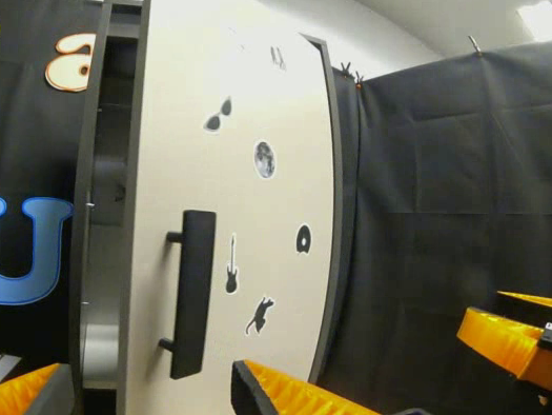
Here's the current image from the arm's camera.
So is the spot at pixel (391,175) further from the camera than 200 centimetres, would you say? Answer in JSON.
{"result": false}

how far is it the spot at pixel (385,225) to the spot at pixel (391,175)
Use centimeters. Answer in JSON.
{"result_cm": 20.4}

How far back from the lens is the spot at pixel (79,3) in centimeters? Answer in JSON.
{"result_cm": 76.8}

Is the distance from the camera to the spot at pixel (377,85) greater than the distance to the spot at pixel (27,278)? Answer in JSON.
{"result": true}

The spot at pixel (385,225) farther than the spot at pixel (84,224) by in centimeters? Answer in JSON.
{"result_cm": 80.3}

